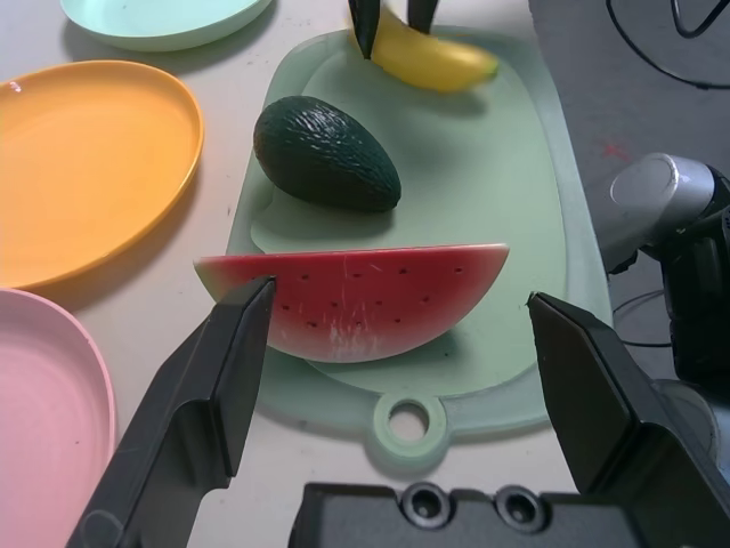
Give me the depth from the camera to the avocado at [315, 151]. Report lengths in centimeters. 22.0
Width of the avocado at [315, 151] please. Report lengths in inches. 1.9
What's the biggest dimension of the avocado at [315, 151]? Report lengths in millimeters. 82
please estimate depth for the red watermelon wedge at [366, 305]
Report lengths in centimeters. 17.7
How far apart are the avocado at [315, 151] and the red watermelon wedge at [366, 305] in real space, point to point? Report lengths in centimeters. 8.8
